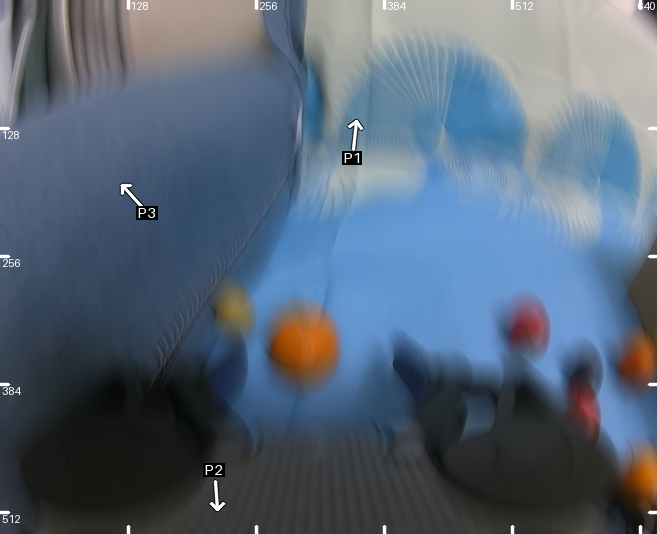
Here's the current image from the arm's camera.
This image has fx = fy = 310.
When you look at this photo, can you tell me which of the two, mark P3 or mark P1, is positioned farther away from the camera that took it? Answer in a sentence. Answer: Between mark P3 and mark P1, the one lying at greater depth is mark P1.
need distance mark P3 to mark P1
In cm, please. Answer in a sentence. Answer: As the crow flies, mark P3 to mark P1 is 34.2 cm.
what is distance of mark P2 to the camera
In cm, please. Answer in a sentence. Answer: Mark P2 has a depth from the camera of 3.9 cm.
